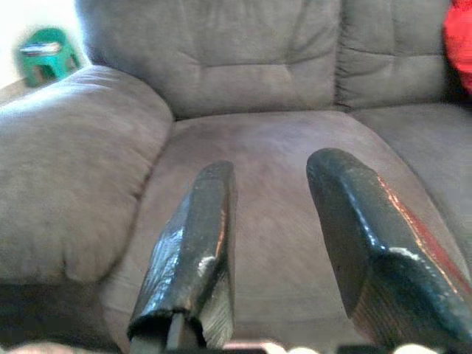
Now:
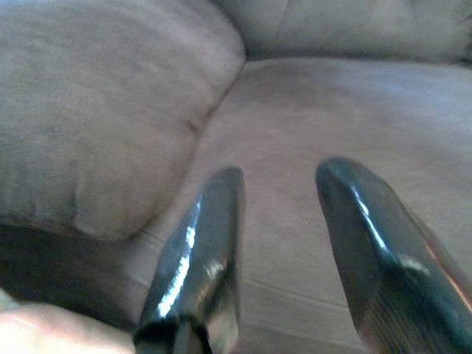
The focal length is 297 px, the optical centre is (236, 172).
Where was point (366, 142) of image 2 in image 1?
[254, 186]
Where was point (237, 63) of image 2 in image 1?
[166, 129]
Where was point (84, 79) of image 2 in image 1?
[61, 185]
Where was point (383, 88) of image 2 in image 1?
[272, 139]
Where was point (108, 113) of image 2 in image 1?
[79, 203]
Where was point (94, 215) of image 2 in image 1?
[78, 268]
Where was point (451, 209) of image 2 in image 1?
[303, 223]
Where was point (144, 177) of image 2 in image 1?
[106, 238]
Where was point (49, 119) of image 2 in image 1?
[45, 215]
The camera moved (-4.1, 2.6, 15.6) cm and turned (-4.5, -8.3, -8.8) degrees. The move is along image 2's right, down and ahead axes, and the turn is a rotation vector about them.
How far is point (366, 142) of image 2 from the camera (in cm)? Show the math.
In image 1: (254, 186)
Lens distortion: small
Corrected for the turn = (254, 186) rotated by (4.5, 8.3, 8.8) degrees = (297, 169)
Disparity in x = 297 - 366 = -69 px
Pixels from centre = 297 - 236 = 61 px
Depth = (focal length × move right - pixels from centre × move ahead) / disparity = (297 × (-4.1) - 61 × 15.6) / (-69) = (-1217.7 - 951.6) / (-69) = -2169.3 / (-69) = 31.4 cm
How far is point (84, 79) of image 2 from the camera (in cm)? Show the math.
In image 1: (61, 185)
Lens distortion: small
Corrected for the turn = (61, 185) rotated by (4.5, 8.3, 8.8) degrees = (116, 140)
Disparity in y = 140 - 79 = 61 px
Pixels from centre = 140 - 172 = -32 px
Depth = (focal length × move down - pixels from centre × move ahead) / disparity = (297 × 2.6 - (-32) × 15.6) / 61 = (772.2 - (-499.2)) / 61 = 1271.4 / 61 = 20.8 cm
